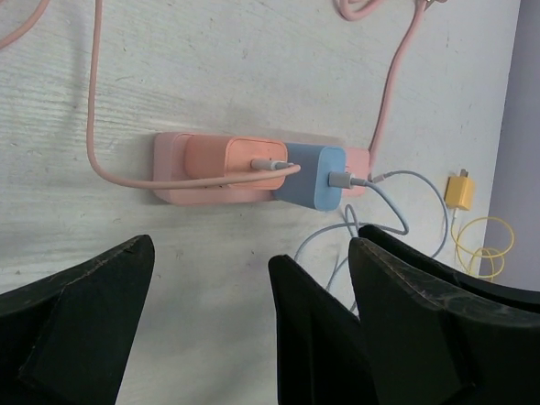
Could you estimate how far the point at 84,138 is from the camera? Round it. 20 cm.
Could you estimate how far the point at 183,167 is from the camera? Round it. 21 cm.
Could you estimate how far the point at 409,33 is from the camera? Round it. 41 cm.
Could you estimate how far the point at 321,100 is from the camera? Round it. 32 cm.
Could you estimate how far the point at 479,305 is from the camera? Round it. 8 cm.
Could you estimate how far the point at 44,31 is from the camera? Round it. 18 cm.
